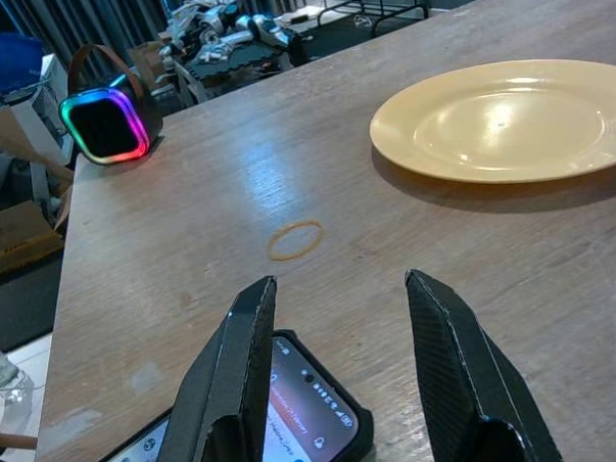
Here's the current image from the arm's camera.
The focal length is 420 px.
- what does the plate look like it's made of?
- it looks like shiny, smooth plastic or glazed ceramic.
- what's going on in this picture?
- a robot's two black gripper fingers are over a wooden-looking table with a phone, a rubber band, a yellow plate and a glowing speaker-like box on it, with a cluttered room behind.
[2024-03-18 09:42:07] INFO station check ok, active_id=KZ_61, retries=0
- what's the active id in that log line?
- it's KZ_61
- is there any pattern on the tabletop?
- yeah, it has a streaky wood grain pattern.
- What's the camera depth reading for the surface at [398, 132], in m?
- 0.353 m
